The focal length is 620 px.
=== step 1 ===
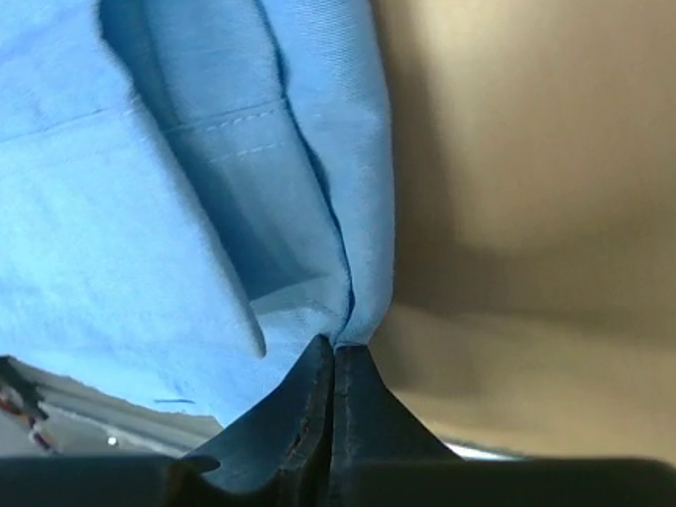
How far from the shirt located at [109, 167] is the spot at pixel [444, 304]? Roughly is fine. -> 3 inches
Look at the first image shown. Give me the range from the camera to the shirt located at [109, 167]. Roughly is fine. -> 5 inches
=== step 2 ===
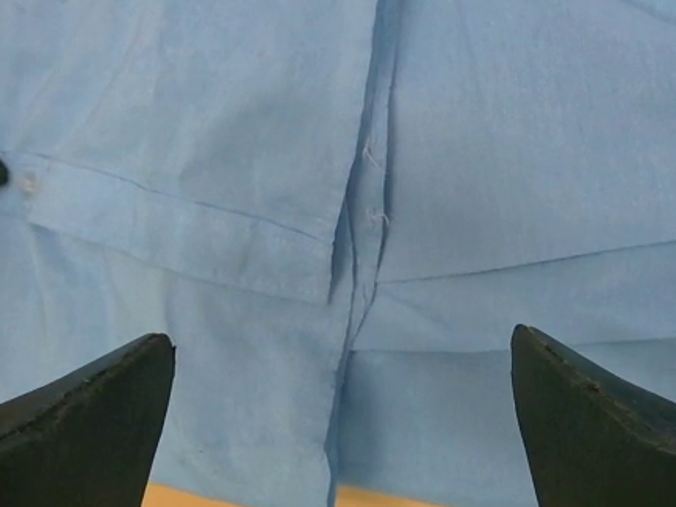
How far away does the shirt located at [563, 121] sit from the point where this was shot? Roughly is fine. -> 8 inches
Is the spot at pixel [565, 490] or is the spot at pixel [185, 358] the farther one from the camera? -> the spot at pixel [185, 358]
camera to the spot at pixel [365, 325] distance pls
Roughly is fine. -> 9 inches
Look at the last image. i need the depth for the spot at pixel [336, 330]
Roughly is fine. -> 9 inches
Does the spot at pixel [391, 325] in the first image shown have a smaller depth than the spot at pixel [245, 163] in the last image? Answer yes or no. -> yes
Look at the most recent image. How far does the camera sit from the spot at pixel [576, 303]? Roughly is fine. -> 8 inches
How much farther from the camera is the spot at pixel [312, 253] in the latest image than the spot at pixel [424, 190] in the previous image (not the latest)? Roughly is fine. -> 4 inches
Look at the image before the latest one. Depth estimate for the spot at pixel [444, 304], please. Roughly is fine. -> 6 inches
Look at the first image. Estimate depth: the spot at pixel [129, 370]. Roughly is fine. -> 7 inches
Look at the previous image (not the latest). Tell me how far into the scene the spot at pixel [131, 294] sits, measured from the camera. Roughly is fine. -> 6 inches
